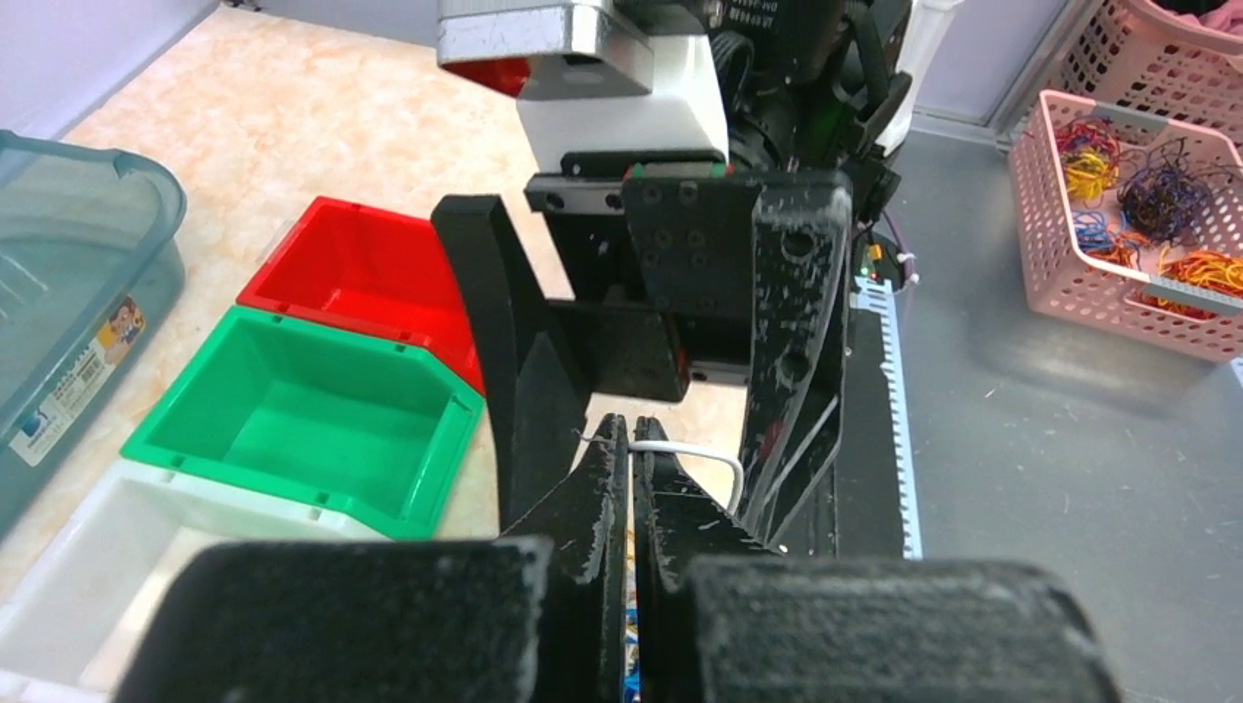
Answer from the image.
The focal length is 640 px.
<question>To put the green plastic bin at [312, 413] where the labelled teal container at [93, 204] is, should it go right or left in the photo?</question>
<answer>Left</answer>
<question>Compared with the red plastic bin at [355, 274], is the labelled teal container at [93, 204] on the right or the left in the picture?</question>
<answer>Left</answer>
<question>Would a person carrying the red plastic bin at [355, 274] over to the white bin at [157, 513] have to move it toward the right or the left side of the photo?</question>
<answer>Left</answer>
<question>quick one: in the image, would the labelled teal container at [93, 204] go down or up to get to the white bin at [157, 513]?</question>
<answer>Down</answer>
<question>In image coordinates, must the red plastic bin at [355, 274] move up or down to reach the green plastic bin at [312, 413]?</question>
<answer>Down</answer>
